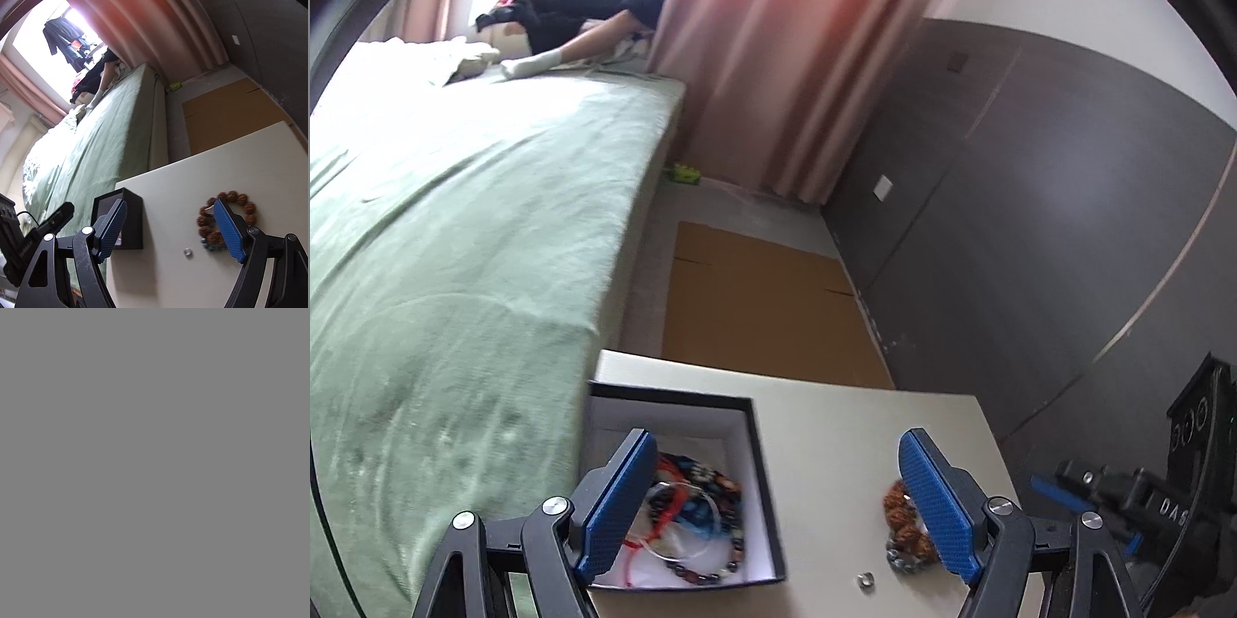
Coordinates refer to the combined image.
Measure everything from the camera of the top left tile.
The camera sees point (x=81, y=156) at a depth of 734 mm.
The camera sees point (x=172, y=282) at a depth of 166 mm.
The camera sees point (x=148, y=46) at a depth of 1185 mm.
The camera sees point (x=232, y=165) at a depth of 227 mm.
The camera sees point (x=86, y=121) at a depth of 1223 mm.
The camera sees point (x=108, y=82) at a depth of 1396 mm.
